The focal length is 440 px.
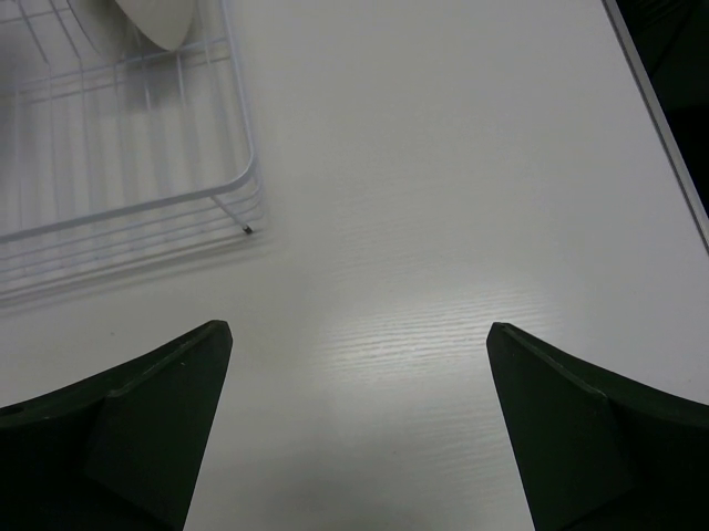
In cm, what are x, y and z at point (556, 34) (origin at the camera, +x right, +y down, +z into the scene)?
(19.4, -23.6, 43.0)

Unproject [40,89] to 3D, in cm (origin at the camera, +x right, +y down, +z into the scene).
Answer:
(-31.7, -17.9, 42.4)

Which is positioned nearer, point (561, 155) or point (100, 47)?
point (561, 155)

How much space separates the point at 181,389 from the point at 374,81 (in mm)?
377

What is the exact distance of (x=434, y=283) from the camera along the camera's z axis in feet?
1.183

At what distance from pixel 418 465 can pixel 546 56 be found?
394mm

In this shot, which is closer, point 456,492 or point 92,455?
point 92,455

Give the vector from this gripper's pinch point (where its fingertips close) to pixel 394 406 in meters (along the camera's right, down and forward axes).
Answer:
(0.028, 0.083, 0.185)

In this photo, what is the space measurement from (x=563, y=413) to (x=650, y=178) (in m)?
0.378

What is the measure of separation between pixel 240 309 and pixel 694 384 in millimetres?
363

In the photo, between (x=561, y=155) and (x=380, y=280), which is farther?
(x=561, y=155)

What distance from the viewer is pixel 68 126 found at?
41.1 cm

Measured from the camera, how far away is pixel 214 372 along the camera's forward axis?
136 millimetres

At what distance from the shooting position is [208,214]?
383 millimetres

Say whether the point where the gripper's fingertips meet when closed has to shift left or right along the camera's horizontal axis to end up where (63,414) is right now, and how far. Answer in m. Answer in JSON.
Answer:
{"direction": "left", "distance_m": 0.047}

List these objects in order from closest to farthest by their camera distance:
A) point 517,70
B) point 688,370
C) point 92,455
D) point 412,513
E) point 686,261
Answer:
point 92,455
point 412,513
point 688,370
point 686,261
point 517,70

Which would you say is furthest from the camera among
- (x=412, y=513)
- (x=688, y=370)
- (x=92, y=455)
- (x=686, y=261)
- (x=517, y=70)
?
(x=517, y=70)

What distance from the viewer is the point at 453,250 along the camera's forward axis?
368 millimetres

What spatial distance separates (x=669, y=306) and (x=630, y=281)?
0.117ft

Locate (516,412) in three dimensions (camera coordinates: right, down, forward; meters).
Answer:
(0.044, 0.040, 0.123)

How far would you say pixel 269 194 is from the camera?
0.386 meters

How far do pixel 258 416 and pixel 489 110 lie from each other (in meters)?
0.337

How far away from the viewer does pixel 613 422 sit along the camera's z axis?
7.6 centimetres

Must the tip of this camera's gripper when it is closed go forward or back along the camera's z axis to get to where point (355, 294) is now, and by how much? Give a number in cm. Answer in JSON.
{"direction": "forward", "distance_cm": 21.0}

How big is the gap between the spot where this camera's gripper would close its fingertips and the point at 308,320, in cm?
21.0

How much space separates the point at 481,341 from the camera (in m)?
0.346

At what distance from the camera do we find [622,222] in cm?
37.3
